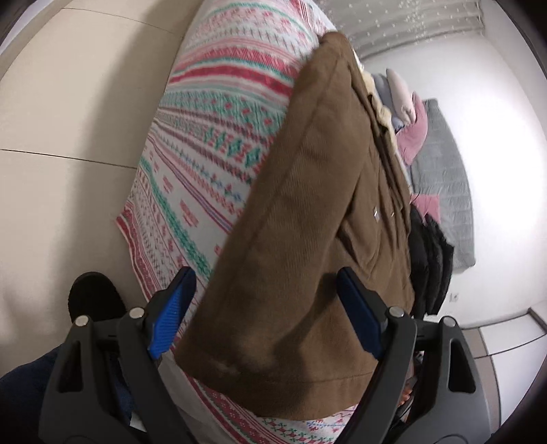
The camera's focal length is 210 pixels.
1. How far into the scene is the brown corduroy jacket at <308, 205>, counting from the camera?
About 112 mm from the camera.
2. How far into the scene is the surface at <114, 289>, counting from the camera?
About 308 mm from the camera.
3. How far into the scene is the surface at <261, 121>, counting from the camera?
About 143 mm from the camera.
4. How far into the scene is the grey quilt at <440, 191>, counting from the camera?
About 1411 mm from the camera.
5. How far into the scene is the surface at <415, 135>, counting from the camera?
About 1350 mm from the camera.
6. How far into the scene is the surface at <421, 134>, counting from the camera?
About 1342 mm from the camera.
